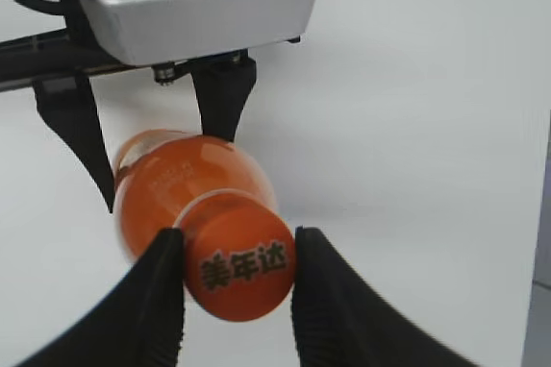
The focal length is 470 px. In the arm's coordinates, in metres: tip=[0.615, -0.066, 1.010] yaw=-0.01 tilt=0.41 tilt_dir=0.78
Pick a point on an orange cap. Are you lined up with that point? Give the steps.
Orange cap: at (240, 265)
Spot straight below the gripper: (241, 267)
Error right in the picture: about -0.003 m
Error up in the picture: about 0.004 m
Picture right, in the arm's axes = (cos(yaw), sin(yaw)) = (cos(-0.01), sin(-0.01)) = (1.000, -0.010)
Picture up, in the arm's axes = (-sin(yaw), cos(yaw)) = (0.010, 1.000)
Move = error right * picture right + error up * picture up = -0.003 * (1.000, -0.010) + 0.004 * (0.010, 1.000) = (-0.003, 0.004) m
New position = tip + move = (0.615, -0.066) + (-0.003, 0.004) = (0.612, -0.062) m
Distance to move = sqrt((-0.003)^2 + 0.004^2) = 0.005 m
Lined up (within 0.02 m)? 0.005 < 0.02, so yes
